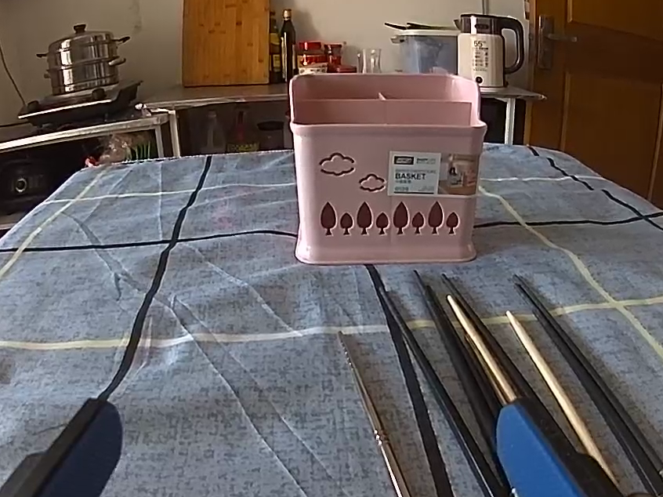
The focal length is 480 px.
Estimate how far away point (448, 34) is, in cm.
139.4
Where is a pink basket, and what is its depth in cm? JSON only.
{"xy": [387, 191], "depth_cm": 35.9}
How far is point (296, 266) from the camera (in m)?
0.38
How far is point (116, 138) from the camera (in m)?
1.35
